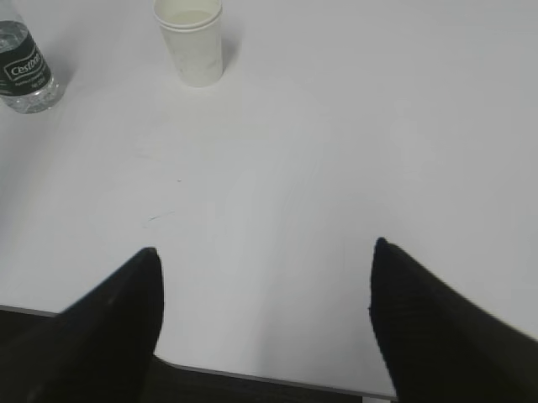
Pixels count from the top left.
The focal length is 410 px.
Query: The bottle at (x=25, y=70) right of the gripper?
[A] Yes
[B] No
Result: B
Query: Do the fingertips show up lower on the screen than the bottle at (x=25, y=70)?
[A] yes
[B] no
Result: A
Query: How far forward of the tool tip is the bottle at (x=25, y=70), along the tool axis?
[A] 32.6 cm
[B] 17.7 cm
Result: A
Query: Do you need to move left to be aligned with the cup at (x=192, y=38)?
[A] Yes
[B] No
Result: A
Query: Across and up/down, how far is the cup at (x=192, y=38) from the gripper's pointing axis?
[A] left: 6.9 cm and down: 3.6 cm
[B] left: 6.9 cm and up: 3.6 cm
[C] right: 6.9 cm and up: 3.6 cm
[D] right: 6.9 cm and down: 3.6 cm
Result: B
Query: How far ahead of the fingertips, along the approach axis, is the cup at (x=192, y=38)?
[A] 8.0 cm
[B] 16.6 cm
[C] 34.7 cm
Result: C
